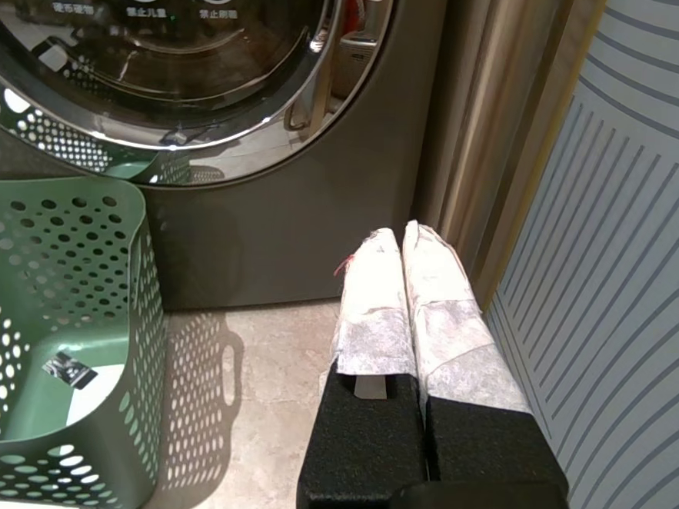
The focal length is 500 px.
(1) Can you tell how much farther the camera is from the sticker at (69, 370) than from the spot at (141, 45)?
Solution: 239 mm.
(2) What's the camera's distance to the spot at (194, 303)?
Solution: 883 mm.
(3) Who is nearer to the camera, the spot at (145, 196) or the spot at (270, 69)?
Solution: The spot at (270, 69).
(4) Distance between the sticker at (69, 370) and the spot at (216, 367) please
Solution: 230 mm.
(5) Which one is farther, camera-wise: the spot at (216, 367) or the spot at (341, 14)?
Solution: The spot at (216, 367).
(6) Range to the spot at (128, 212)?
Solution: 702 mm.
